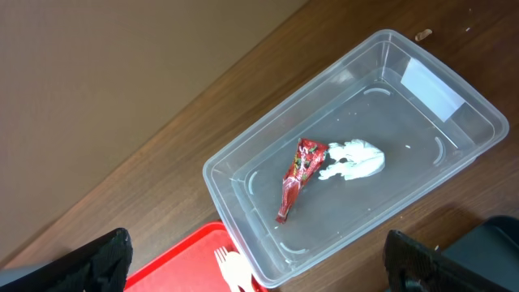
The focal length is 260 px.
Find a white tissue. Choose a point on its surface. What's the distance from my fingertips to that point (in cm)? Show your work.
Where the fingertips would meet: pixel (256, 241), depth: about 9.5 cm
White tissue: pixel (362, 154), depth: about 36.7 cm
Ahead = object depth - fingertip depth = 36.7 - 9.5 = 27.2 cm
Right of the fingertips: about 14.8 cm
Down from the fingertips: about -2.2 cm
Distance = sqrt(ahead^2 + right^2 + down^2) = sqrt(27.2^2 + 14.8^2 + (-2.2)^2) = 31.0 cm
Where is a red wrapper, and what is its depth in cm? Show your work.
Pixel: (312, 150)
Edge pixels: (281, 223), (315, 142)
Size in the image = sqrt((315 - 281)^2 + (223 - 142)^2) = 88 px
Actual size: about 13.3 cm
Depth = focal length * actual size / size in the image = 260 * 13.3 / 88 = 39.3 cm
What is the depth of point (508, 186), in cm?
32.7
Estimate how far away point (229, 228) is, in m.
0.335
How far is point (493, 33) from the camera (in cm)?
38.1
